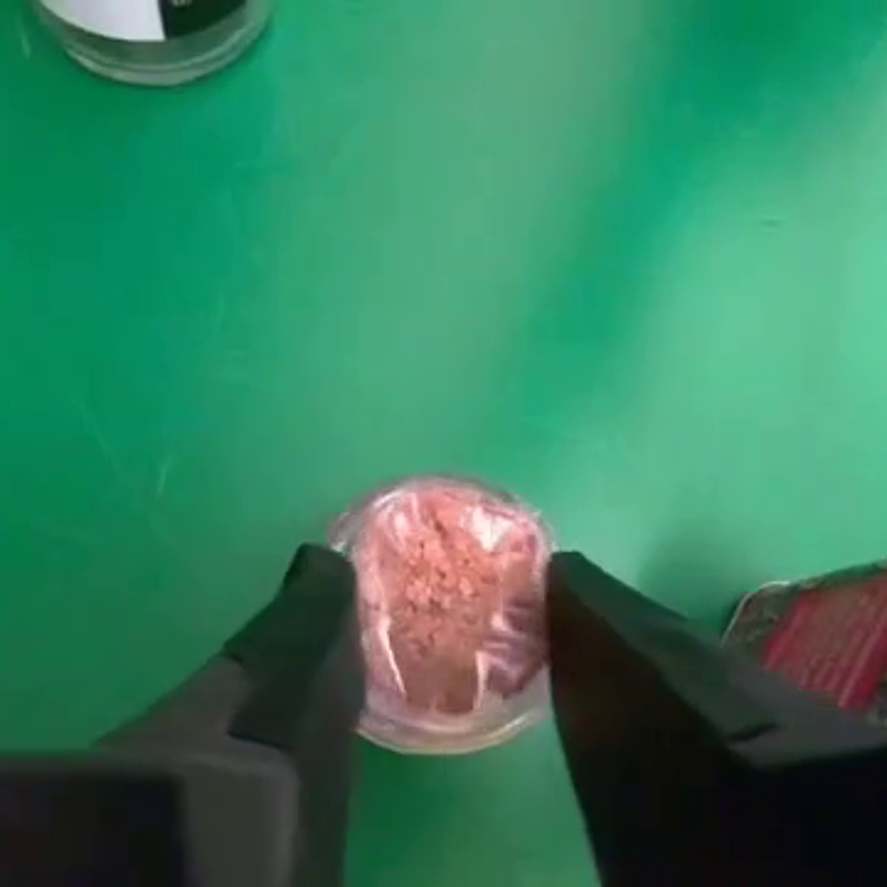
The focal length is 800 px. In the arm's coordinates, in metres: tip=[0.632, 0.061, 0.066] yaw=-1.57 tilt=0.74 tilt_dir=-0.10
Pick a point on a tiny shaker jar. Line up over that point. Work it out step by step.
Tiny shaker jar: at (439, 612)
Going straight down, the gripper lands at: (456, 584)
Gap right in the image ≈ -0.003 m
Gap up in the image ≈ -0.004 m
Image right, in the arm's axes = (cos(yaw), sin(yaw)) = (cos(-1.57), sin(-1.57)) = (0.001, -1.000)
Image up, in the arm's axes = (-sin(yaw), cos(yaw)) = (1.000, 0.001)
Move = gap right × image right + gap up × image up = -0.003 × (0.001, -1.000) + (-0.004) × (1.000, 0.001) = (-0.004, 0.003) m
New position = tip + move = (0.632, 0.061) + (-0.004, 0.003) = (0.628, 0.064) m
Length of the move = √((-0.004)² + 0.003²) = 0.005 m
Already lined up (within 0.02 m)? 0.005 < 0.02, so yes
